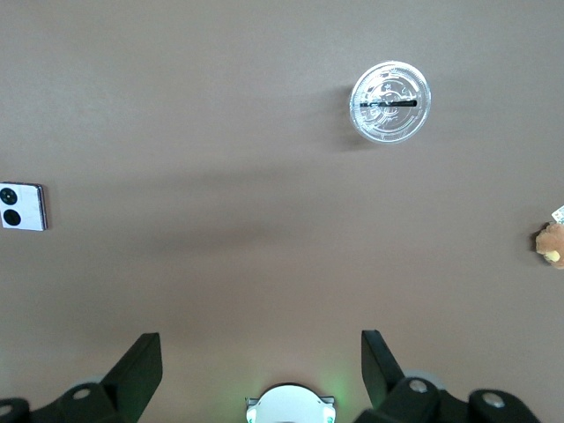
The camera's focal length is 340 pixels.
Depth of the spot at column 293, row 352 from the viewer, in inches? 27.0
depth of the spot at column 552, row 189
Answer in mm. 572
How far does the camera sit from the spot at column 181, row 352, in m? 0.699
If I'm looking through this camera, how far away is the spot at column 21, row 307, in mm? 688
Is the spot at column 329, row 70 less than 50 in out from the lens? Yep
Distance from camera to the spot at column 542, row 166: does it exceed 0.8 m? Nope
